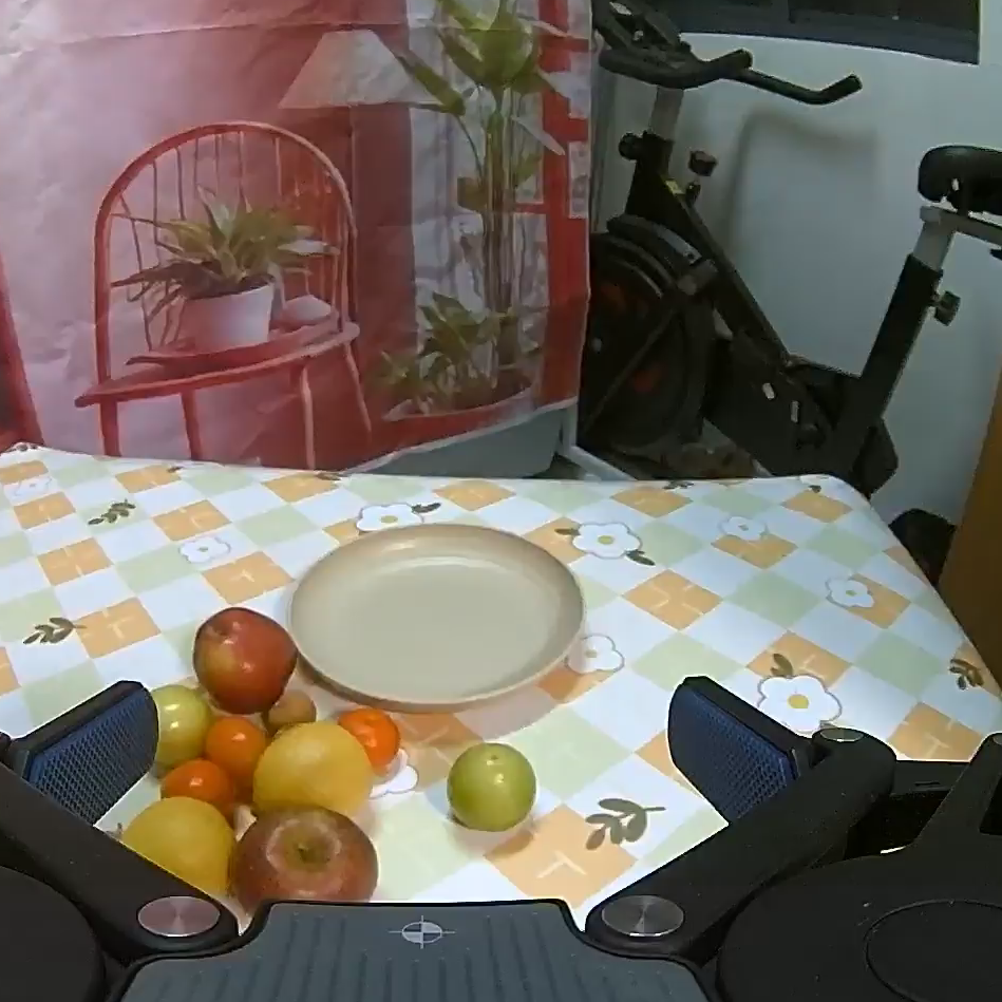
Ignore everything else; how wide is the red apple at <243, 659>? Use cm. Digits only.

6.0

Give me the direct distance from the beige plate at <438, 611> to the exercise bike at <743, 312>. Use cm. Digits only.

103.4

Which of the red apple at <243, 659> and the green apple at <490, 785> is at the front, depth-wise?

green apple

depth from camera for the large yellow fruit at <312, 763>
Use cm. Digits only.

36.9

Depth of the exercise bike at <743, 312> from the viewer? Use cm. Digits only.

129.7

